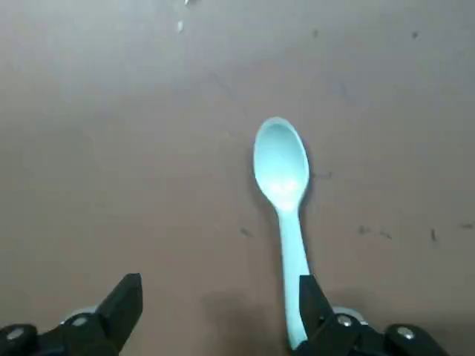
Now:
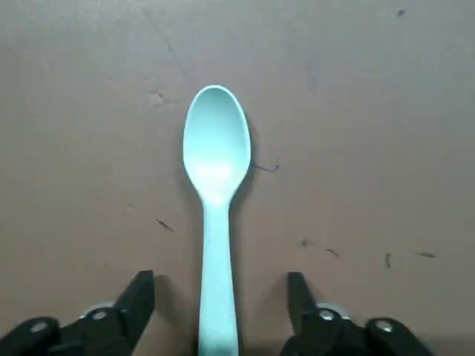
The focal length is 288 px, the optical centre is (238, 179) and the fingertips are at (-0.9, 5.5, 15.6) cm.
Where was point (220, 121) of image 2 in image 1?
[282, 146]
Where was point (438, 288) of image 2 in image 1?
out of view
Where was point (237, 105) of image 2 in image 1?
[294, 132]
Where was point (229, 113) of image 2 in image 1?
[288, 139]
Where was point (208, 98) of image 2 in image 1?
[271, 131]
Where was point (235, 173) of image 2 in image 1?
[299, 184]
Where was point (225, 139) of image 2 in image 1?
[287, 160]
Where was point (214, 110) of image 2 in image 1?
[276, 140]
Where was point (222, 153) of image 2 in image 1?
[286, 170]
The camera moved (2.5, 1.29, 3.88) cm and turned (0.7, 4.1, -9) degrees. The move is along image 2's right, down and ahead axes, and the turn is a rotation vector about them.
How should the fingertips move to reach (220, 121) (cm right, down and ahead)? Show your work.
Same point in image 1: (282, 146)
Lens distortion: small
Without the rotation = (282, 146) rotated by (-0.7, -4.1, 9) degrees = (265, 155)
Disparity in x = 265 - 220 = 45 px
Pixels from centre = 265 - 238 = 27 px
Depth = (focal length * move right - pixels from centre * move ahead) / disparity = (288 * 2.5 - 27 * 3.88) / 45 = (720 - 104.76) / 45 = 615.24 / 45 = 13.7 cm
Right of the camera = (x - centre x) * depth / focal length = (220 - 238) * 13.7 / 288 = -0.9 cm
Down from the camera = (y - centre y) * depth / focal length = (121 - 179) * 13.7 / 288 = -2.8 cm
Offset = (right, down, depth) - fingertips = (-0.9, -2.8, 13.7) - (-0.9, 5.5, 15.6) = (0.0, -8.3, -1.9) cm
Would the fingertips close on that exact spot? no
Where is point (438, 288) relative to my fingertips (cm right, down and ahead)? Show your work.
Same point in image 1: out of view, so can't triangulate
Estimated depth ~ 14.3 cm
Right of the camera = (x - centre x) * depth / focal length = (438 - 238) * 14.3 / 288 = 9.9 cm
Down from the camera = (y - centre y) * depth / focal length = (288 - 179) * 14.3 / 288 = 5.4 cm
Offset = (right, down, depth) - fingertips = (9.9, 5.4, 14.3) - (-0.9, 5.5, 15.6) = (10.8, -0.1, -1.3) cm
Would the fingertips close on that exact spot? no
